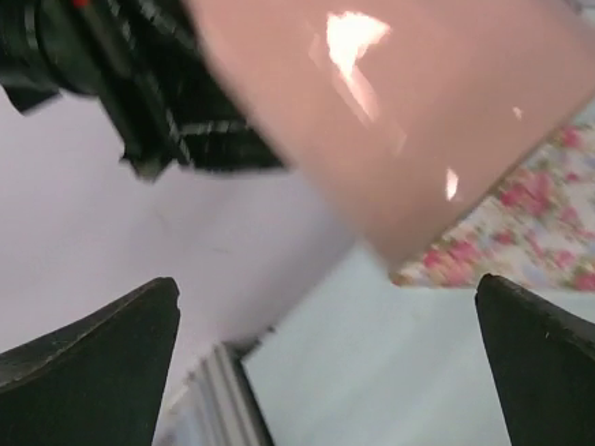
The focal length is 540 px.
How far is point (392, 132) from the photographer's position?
0.443 ft

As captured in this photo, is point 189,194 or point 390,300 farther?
point 189,194

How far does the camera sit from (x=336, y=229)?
0.830 meters

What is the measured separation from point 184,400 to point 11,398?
32.20 inches

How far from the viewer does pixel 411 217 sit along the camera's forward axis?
0.136 m

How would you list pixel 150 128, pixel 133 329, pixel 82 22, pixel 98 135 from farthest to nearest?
1. pixel 98 135
2. pixel 150 128
3. pixel 82 22
4. pixel 133 329

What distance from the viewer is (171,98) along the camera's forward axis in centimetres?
21.6

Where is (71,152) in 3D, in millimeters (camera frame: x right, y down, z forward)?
(-267, -84, 648)

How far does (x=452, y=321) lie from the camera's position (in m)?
0.588

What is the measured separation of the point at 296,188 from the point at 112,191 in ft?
0.812

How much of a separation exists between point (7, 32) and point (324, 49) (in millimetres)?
171

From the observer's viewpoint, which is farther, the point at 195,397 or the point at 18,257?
the point at 195,397

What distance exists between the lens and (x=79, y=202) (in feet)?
2.233

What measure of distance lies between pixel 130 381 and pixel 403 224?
74 mm

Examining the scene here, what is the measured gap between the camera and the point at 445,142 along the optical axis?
5.12 inches

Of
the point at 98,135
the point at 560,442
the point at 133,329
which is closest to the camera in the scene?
the point at 560,442

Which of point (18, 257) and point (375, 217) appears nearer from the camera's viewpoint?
point (375, 217)

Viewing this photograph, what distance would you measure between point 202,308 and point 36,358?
29.12 inches

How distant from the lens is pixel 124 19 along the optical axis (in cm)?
19.1

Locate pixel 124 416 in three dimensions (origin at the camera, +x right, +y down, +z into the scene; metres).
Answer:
(-0.036, 0.041, 0.114)

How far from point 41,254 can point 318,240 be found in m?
0.382

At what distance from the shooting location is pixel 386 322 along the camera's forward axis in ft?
2.136

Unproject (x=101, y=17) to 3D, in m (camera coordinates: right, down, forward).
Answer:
(-0.068, -0.072, 0.189)
